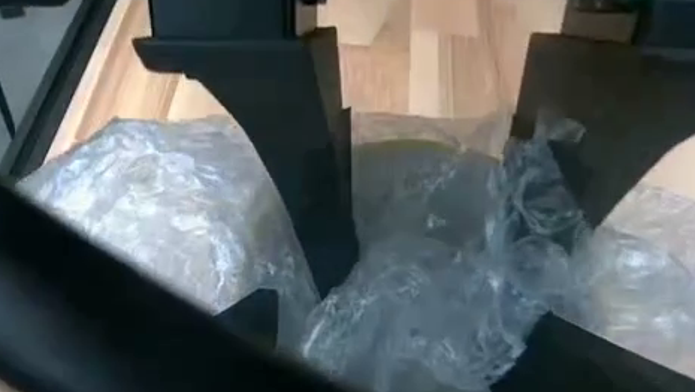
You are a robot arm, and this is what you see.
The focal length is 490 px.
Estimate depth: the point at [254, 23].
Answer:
2.9 inches
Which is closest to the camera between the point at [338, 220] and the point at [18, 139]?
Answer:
the point at [338, 220]
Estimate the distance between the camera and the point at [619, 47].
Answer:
3.4 inches
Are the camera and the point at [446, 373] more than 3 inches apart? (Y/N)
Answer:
Y
